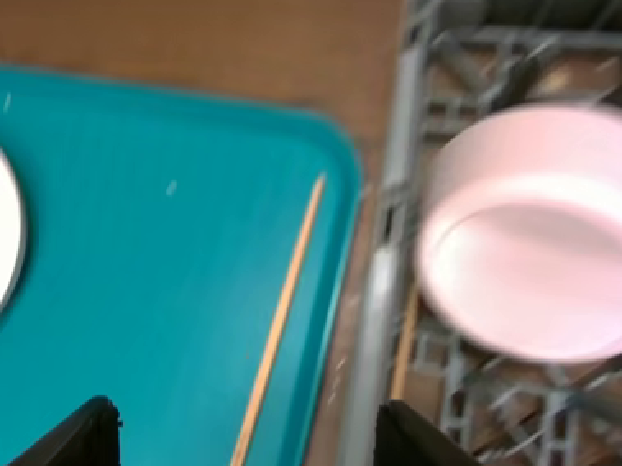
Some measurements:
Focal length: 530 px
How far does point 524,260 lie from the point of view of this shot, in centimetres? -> 22.7
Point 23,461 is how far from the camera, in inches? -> 2.6
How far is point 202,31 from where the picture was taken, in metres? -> 0.383
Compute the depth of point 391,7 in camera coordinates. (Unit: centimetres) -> 36.7
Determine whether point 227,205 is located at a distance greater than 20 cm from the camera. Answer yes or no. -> Yes
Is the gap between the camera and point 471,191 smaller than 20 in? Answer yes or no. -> Yes
